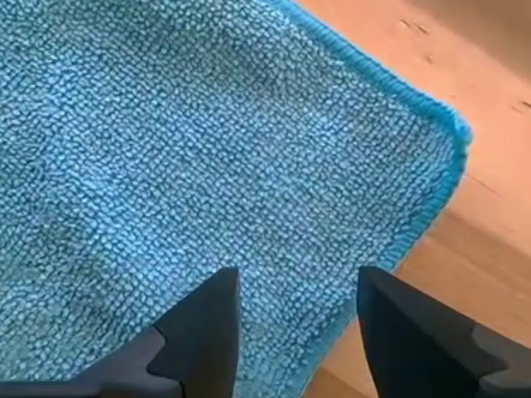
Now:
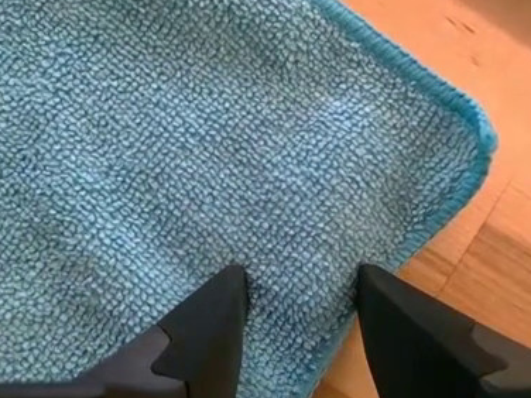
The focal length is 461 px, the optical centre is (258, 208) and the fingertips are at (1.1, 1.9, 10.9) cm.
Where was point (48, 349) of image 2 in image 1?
[59, 347]
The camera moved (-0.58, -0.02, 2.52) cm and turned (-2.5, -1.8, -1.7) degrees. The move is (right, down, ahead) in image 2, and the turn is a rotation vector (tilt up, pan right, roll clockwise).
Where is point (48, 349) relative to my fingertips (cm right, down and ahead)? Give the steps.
In image 1: (59, 347)
Lens distortion: small
With the camera's turn undone = (59, 347) rotated by (2.5, 1.8, 1.7) degrees = (75, 318)
Parallax in y = 318 - 349 = -31 px
Pixels from centre = 318 - 208 = 110 px
Depth = (focal length * move down - pixels from centre * move ahead) / parallax = (461 * (-0.02) - 110 * 2.52) / (-31) = (-9.22 - 277.2) / (-31) = -286.42 / (-31) = 9.2 cm
Right of the camera = (x - centre x) * depth / focal length = (48 - 258) * 9.2 / 461 = -4.2 cm
Down from the camera = (y - centre y) * depth / focal length = (349 - 208) * 9.2 / 461 = 2.8 cm
Offset = (right, down, depth) - fingertips = (-4.2, 2.8, 9.2) - (1.1, 1.9, 10.9) = (-5.3, 0.9, -1.7) cm
If I closed now, would that point be between the fingertips? no
